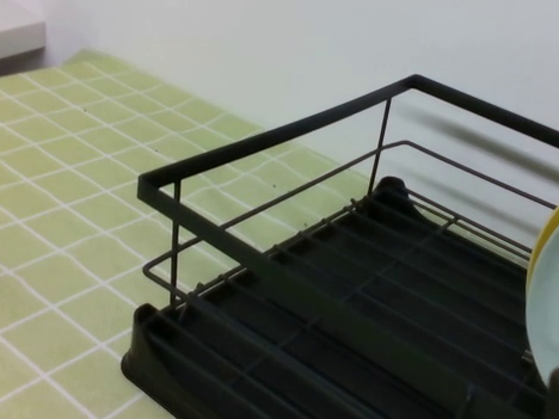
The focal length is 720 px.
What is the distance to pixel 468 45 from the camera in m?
0.58

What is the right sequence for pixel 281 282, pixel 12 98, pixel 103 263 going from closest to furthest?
pixel 281 282, pixel 103 263, pixel 12 98

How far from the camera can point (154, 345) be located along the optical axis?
16.67 inches

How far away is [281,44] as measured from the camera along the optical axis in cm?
70.4

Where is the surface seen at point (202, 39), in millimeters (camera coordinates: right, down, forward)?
(-80, -178, 770)

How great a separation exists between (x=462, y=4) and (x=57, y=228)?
1.174 feet

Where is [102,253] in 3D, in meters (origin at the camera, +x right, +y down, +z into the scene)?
(-0.129, 0.032, 0.536)

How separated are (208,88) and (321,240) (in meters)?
0.28

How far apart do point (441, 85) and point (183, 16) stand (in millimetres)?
323

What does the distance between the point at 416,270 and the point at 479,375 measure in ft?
0.38

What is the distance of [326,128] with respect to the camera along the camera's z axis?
28.11 inches

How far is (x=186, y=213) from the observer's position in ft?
1.27

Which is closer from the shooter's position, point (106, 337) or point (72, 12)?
point (106, 337)

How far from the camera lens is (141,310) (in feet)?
1.46

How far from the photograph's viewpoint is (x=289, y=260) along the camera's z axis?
55.0 cm

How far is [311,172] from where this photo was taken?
694mm

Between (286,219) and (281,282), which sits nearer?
(281,282)

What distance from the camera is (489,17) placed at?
562 mm

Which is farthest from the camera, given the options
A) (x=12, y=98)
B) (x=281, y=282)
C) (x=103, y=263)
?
(x=12, y=98)

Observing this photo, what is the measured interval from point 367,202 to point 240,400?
0.28 meters

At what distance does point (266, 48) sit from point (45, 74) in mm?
252

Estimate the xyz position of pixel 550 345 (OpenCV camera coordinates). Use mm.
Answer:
(165, 83, 437)

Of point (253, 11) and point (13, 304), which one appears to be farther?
point (253, 11)
